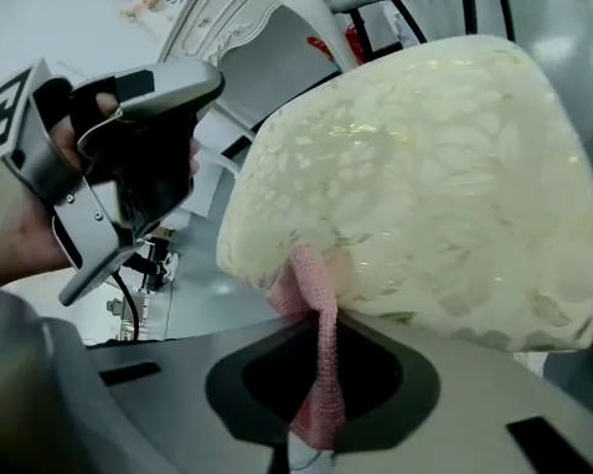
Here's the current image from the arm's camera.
Kindly provide the distance between pixel 235,102 and the cloth at 309,282.
139.8 cm.
Does pixel 302,62 lie beyond 40 cm of the camera?
Yep.
What's the straight distance from pixel 444,96 over to pixel 428,243?
9.7 cm.
How far does the camera sit from the cloth at 309,282?
10.8 cm.
Next: pixel 444,96 or pixel 235,102, which is closer to the camera?
Pixel 444,96.
So how far away from us is pixel 428,243 in this picture?
7.0 cm.
